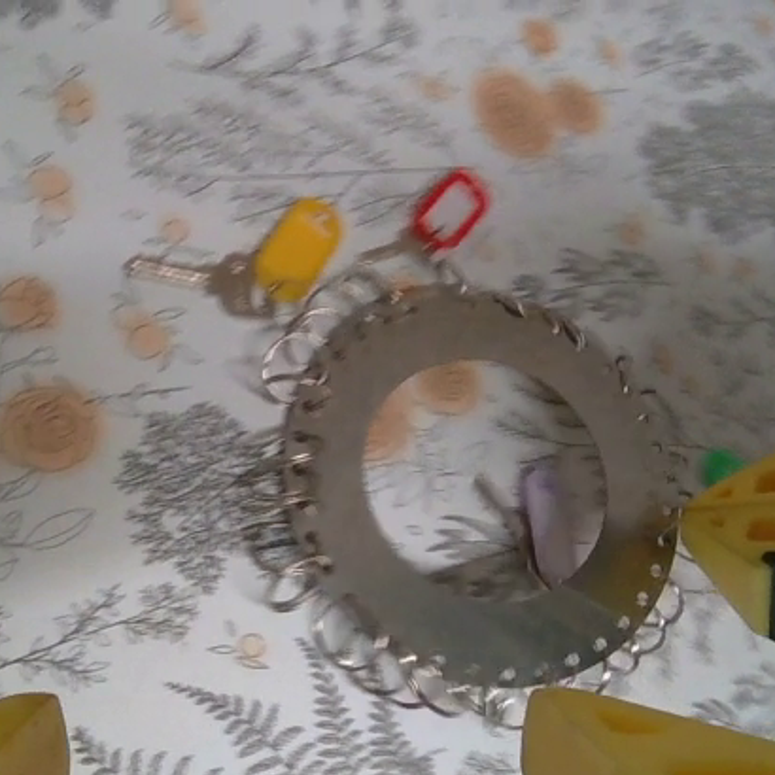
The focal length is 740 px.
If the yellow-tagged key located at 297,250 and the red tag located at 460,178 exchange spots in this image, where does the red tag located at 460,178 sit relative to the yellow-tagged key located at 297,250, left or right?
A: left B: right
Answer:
A: left
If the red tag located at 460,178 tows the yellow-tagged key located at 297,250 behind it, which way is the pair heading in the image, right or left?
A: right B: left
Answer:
A: right
